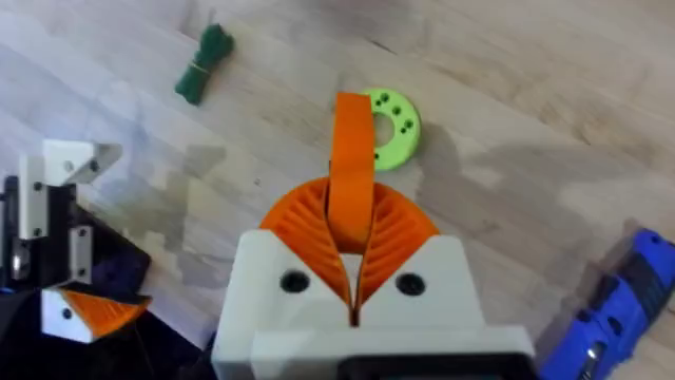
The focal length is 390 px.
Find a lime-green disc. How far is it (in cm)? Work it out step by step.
Location: (390, 105)
Edges: (389, 90), (400, 164)
Apparent span = sqrt((400 - 389)^2 + (164 - 90)^2) = 75 px
Physical span ≈ 8.1 cm
Depth = focal length * physical span / apparent span = 390 * 8.1 / 75 = 42.1 cm
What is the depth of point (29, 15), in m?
0.58
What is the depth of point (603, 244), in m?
0.39
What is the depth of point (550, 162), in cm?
39.6
